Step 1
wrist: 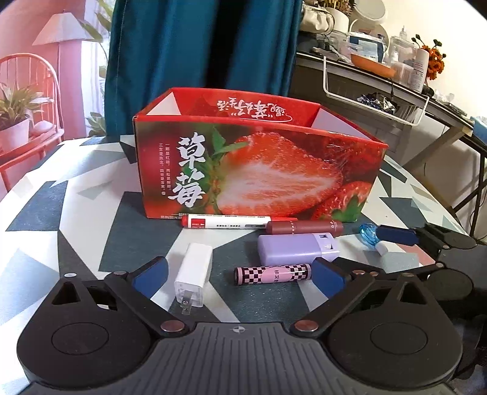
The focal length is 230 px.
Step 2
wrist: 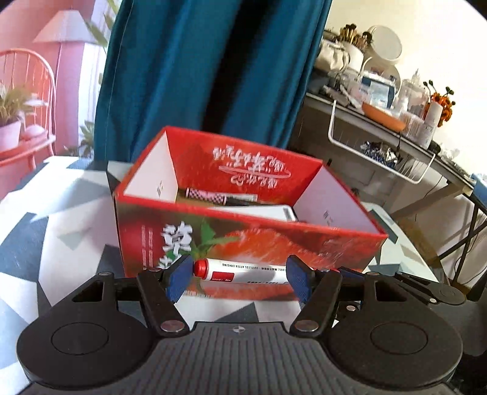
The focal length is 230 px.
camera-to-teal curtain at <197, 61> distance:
14.1 inches
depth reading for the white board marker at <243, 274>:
5.8 inches
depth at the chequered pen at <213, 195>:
16.2 inches
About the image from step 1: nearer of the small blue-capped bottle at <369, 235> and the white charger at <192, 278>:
The white charger
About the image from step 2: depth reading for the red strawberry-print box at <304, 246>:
8.6 inches
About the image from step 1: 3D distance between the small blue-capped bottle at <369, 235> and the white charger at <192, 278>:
9.3 inches
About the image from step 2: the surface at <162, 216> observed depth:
7.3 inches
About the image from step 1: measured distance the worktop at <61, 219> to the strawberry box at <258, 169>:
10.5 inches
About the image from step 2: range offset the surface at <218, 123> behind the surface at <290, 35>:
5.2 inches
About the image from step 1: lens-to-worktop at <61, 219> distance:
9.4 inches
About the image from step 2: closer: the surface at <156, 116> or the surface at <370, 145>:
The surface at <156, 116>
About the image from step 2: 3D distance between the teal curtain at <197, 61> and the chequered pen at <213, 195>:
10.1 inches
